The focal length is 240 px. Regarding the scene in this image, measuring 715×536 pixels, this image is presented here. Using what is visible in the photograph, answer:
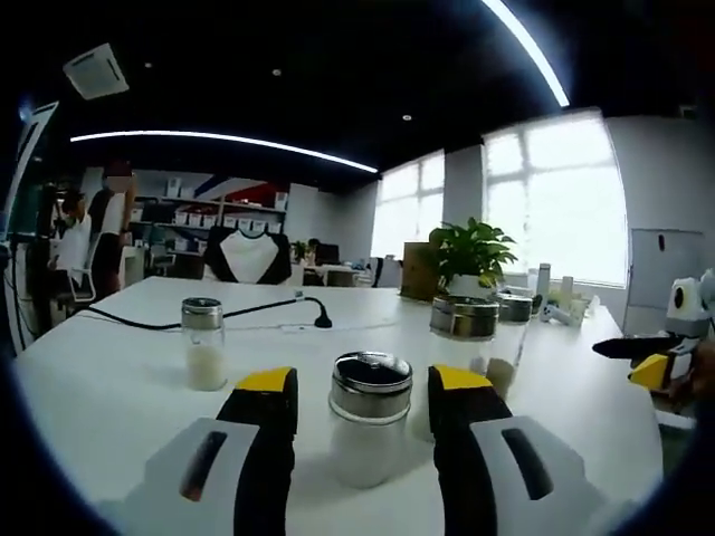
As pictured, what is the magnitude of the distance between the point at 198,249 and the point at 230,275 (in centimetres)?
381.2

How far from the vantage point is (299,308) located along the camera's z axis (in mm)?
601

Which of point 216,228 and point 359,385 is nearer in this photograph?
point 359,385

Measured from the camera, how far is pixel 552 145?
1.64 meters

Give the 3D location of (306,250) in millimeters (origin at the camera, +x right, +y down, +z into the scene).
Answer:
(-767, -196, 3029)

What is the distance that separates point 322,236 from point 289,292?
4.35 meters

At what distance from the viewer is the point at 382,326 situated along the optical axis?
0.53 meters

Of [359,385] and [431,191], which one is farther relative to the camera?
[431,191]

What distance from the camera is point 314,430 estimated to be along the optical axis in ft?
0.52

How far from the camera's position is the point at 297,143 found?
11.001 feet

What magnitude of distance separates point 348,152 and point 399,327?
370.0 centimetres

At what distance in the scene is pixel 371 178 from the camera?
445.6cm

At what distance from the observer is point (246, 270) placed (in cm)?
106.9

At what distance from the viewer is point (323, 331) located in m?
0.44

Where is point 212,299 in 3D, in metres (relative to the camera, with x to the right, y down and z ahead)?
(-0.155, 0.035, 0.204)

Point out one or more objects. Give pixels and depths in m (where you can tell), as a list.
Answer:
- potted green plant (466,255): 0.862 m
- black cable (240,313)
- large white table (101,380)

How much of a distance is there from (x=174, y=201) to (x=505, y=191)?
5.43 meters

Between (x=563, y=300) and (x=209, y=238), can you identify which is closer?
(x=563, y=300)
